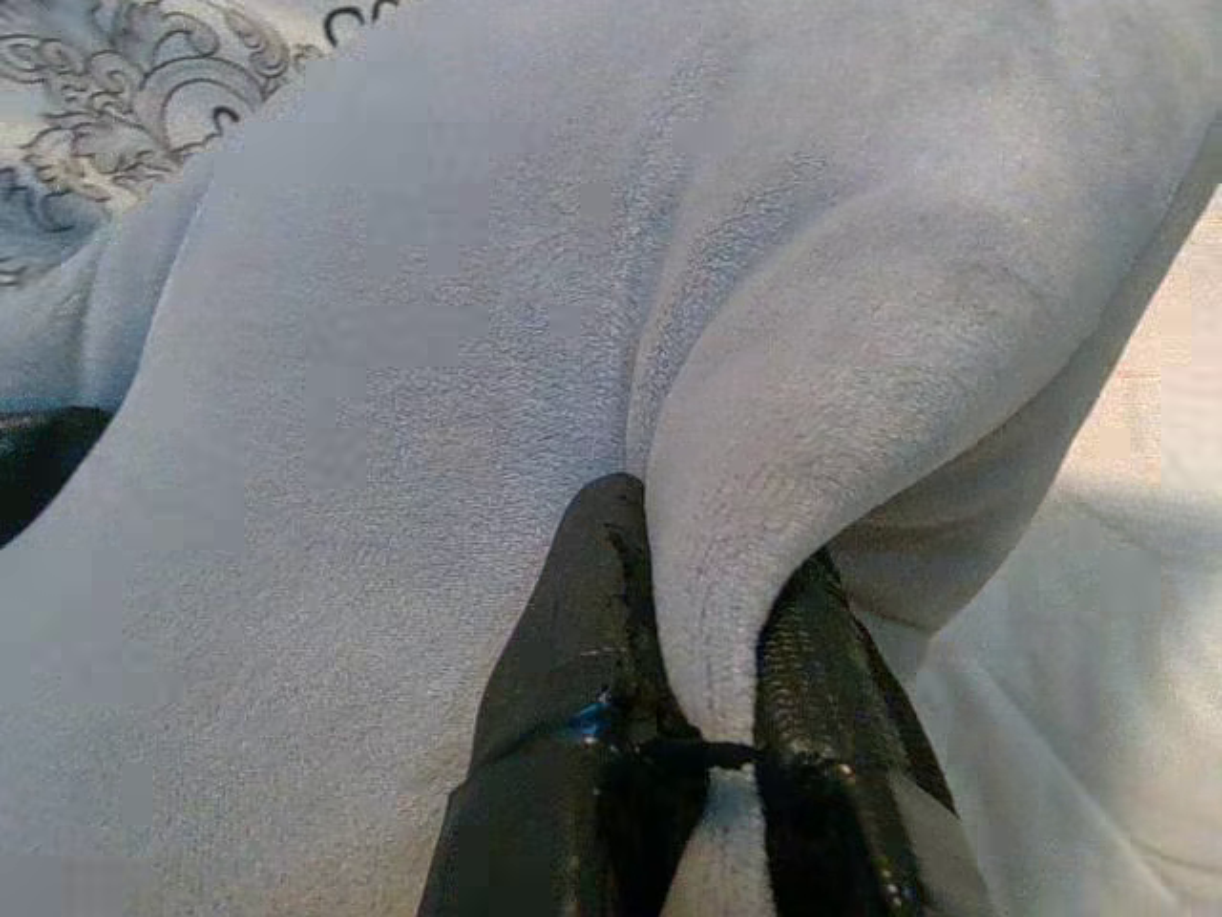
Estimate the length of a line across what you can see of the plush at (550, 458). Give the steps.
Real size ≈ 14.9 cm
Edge pixels: (86, 458), (1064, 458)
Size in the image = 1064 - 86 = 978 px
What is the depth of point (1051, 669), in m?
0.320
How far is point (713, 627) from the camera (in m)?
0.063
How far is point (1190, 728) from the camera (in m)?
0.286
